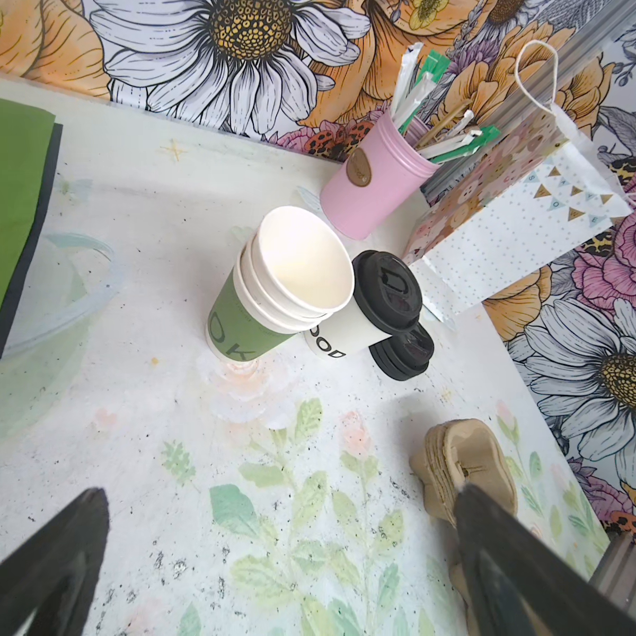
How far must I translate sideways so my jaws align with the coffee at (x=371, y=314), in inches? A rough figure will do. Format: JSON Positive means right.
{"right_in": 3}
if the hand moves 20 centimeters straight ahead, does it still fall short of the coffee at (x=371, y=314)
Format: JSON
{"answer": true}
